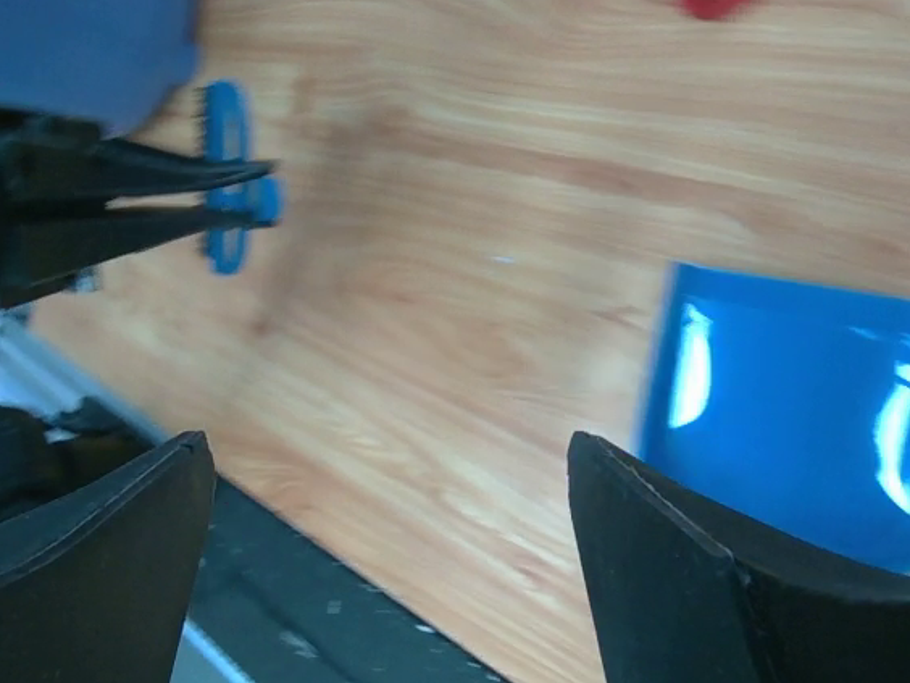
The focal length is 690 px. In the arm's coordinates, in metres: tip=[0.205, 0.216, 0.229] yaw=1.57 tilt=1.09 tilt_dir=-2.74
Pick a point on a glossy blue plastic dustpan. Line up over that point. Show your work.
Glossy blue plastic dustpan: at (831, 389)
Where the gripper would land: (665, 435)
Offset right in the picture: about 0.068 m
Offset up in the picture: about 0.019 m
Picture right, in the arm's axes = (cos(yaw), sin(yaw)) = (cos(1.57), sin(1.57)) = (0.001, 1.000)
Picture up, in the arm's axes = (-sin(yaw), cos(yaw)) = (-1.000, 0.001)
Move = offset right * picture right + offset up * picture up = 0.068 * (0.001, 1.000) + 0.019 * (-1.000, 0.001) = (-0.019, 0.068) m
Target = tip + move = (0.205, 0.216) + (-0.019, 0.068) = (0.186, 0.284) m
Length of the move = sqrt((-0.019)^2 + 0.068^2) = 0.071 m
Lined up before the move (within 0.02 m)? 0.071 >= 0.02, so no
